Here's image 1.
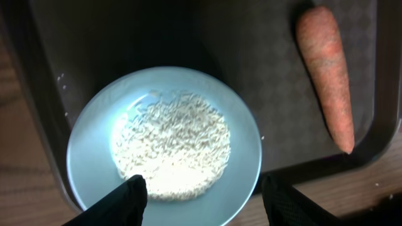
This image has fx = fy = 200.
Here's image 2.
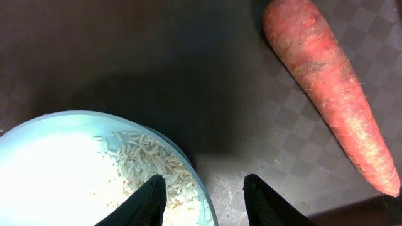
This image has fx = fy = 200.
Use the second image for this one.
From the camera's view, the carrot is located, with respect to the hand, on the right.
